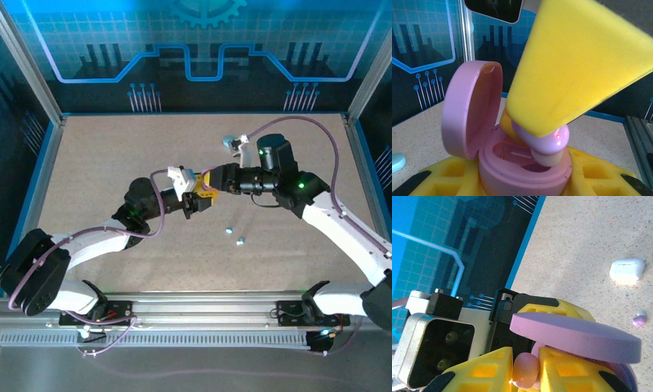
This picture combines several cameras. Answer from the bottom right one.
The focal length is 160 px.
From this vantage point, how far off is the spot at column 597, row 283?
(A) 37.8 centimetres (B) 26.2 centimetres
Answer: A
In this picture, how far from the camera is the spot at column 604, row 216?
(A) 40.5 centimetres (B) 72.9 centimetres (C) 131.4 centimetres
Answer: A
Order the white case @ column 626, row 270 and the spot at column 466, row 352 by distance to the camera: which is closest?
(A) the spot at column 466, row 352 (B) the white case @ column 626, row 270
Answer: A
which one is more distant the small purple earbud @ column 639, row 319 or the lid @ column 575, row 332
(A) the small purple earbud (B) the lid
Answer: A
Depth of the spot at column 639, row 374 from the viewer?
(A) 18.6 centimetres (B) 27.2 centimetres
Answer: B
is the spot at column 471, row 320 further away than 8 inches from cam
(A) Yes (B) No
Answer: B
